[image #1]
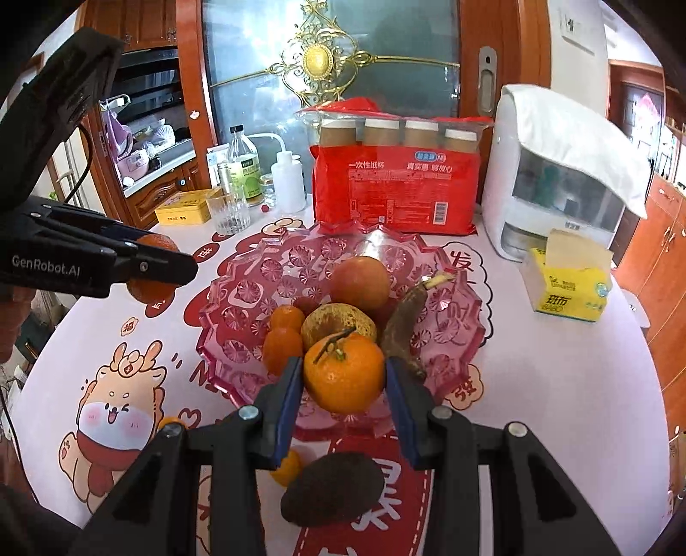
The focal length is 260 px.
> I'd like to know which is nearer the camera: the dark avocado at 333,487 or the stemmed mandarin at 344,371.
stemmed mandarin
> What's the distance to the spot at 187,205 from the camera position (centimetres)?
51.6
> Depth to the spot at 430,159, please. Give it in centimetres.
35.1
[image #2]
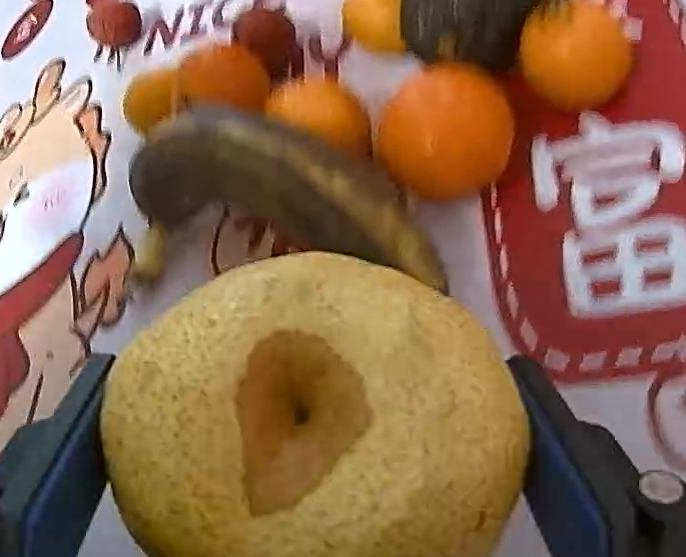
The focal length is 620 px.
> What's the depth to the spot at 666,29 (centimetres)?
20.0
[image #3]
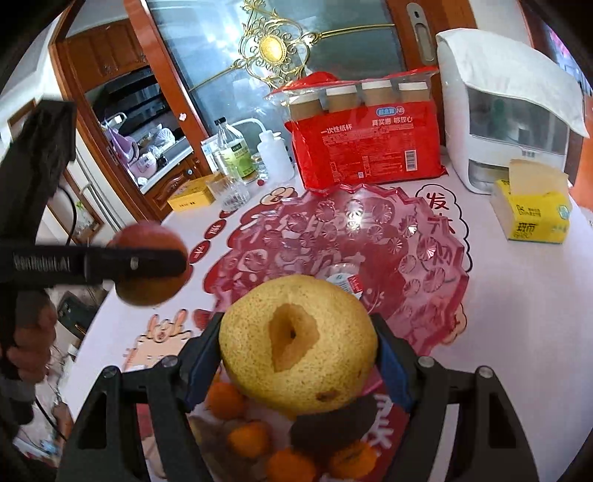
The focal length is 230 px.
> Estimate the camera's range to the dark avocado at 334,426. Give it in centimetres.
13.4
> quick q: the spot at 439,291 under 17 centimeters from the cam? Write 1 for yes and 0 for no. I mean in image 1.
0
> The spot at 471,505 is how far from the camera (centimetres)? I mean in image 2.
8.1
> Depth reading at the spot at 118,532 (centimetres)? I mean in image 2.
21.2
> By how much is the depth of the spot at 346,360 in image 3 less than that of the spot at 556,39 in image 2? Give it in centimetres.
10.6
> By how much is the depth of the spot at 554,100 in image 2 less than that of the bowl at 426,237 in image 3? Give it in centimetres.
3.2
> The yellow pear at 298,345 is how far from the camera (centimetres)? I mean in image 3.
8.2
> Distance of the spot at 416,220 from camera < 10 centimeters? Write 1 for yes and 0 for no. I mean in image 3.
0
